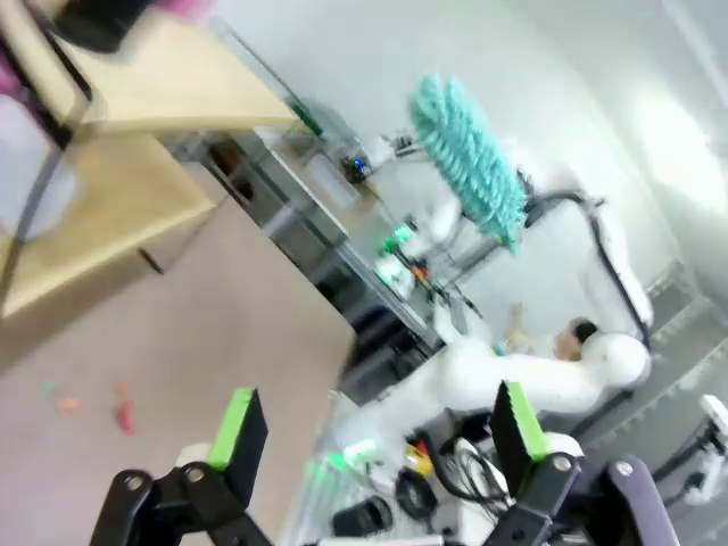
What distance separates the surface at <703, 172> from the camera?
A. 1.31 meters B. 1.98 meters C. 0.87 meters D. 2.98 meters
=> B.
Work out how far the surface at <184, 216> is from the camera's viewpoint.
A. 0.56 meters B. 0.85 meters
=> A.
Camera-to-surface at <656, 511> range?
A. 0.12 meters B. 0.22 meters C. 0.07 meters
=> C.
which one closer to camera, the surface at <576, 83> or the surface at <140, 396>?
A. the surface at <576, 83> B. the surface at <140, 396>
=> B.
